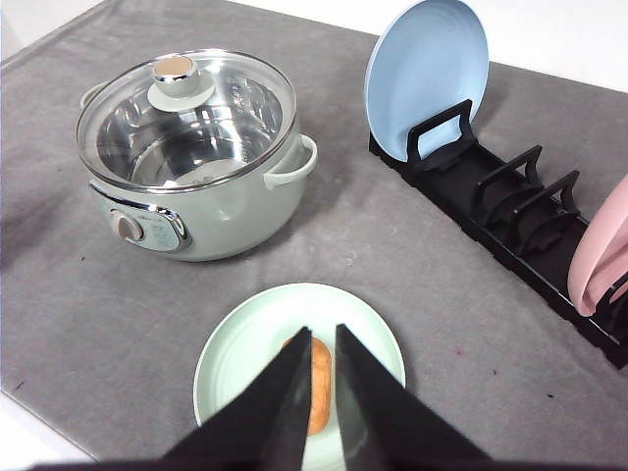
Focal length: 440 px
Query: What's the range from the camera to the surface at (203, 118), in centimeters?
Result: The surface at (203, 118) lies at roughly 58.6 centimeters from the camera.
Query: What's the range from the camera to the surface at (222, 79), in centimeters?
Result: The surface at (222, 79) lies at roughly 55.6 centimeters from the camera.
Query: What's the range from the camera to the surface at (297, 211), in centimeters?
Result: The surface at (297, 211) lies at roughly 58.0 centimeters from the camera.
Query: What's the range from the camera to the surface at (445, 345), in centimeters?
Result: The surface at (445, 345) lies at roughly 46.1 centimeters from the camera.
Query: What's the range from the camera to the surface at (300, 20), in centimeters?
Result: The surface at (300, 20) lies at roughly 88.3 centimeters from the camera.
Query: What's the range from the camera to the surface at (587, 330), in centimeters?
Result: The surface at (587, 330) lies at roughly 45.6 centimeters from the camera.
